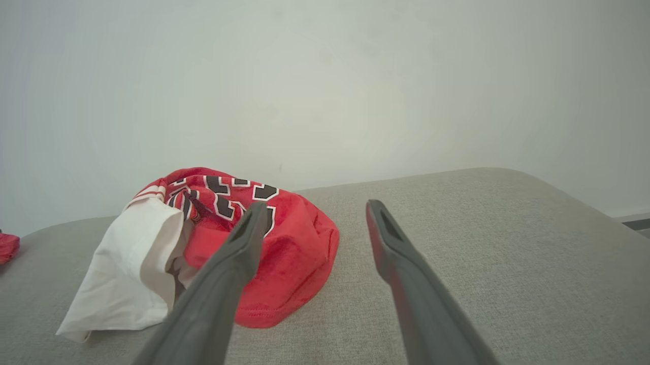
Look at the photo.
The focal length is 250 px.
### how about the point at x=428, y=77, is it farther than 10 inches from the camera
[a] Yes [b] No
[a] Yes

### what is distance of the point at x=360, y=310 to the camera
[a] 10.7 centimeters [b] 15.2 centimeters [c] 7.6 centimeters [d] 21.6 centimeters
[d] 21.6 centimeters

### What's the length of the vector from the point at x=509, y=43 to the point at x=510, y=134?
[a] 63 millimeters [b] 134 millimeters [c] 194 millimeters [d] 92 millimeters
[c] 194 millimeters

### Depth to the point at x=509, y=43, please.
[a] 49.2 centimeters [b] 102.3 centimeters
[a] 49.2 centimeters

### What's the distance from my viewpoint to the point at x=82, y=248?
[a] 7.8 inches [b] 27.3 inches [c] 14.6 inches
[c] 14.6 inches

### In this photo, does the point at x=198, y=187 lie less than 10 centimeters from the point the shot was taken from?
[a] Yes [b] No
[b] No

